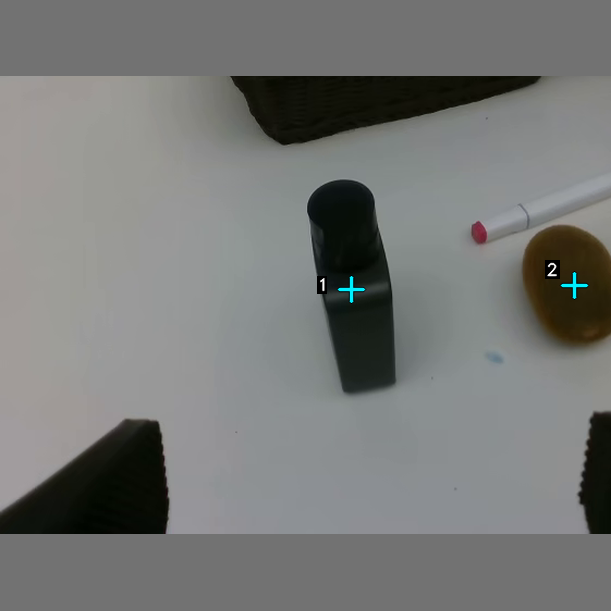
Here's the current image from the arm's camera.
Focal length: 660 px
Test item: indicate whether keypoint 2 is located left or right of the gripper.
right
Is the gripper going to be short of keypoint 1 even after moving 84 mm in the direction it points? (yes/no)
yes
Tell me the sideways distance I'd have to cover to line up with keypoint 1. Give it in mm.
left by 4
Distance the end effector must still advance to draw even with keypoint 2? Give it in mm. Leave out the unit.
258
